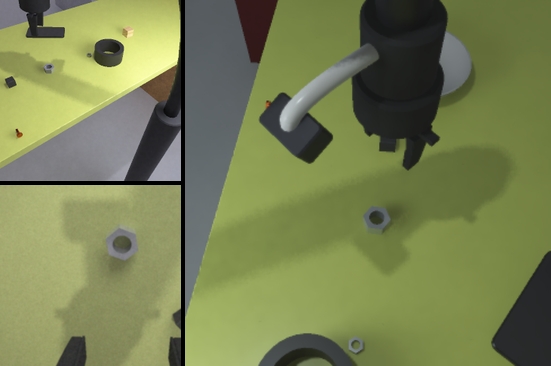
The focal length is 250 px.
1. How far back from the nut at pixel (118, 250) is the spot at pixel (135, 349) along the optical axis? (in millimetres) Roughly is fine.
75 mm
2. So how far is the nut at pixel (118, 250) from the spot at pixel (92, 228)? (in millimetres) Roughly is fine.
37 mm
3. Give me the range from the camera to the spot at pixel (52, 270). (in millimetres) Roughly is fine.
308 mm
